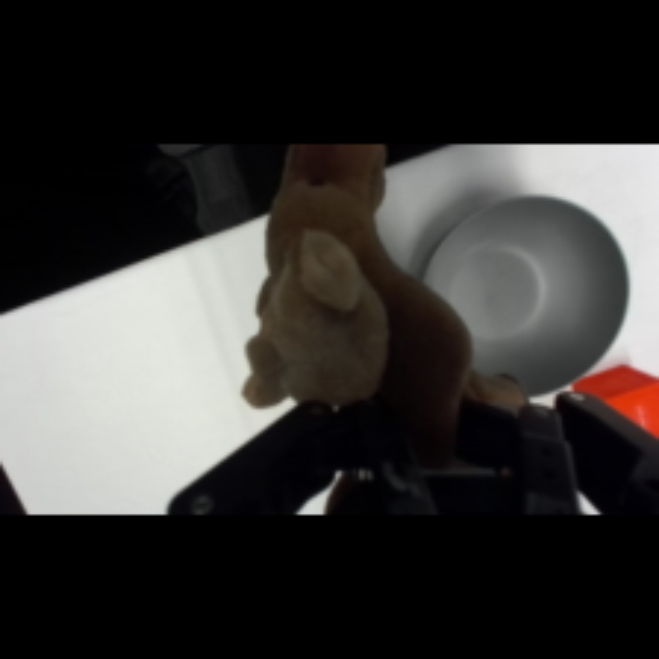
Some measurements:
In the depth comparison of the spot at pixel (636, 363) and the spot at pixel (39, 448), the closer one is the spot at pixel (636, 363).
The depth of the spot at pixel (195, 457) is 42.5 cm.
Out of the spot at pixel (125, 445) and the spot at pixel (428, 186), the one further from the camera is the spot at pixel (125, 445).
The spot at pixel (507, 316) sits 36.2 cm from the camera.
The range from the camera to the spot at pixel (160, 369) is 40.6 cm.
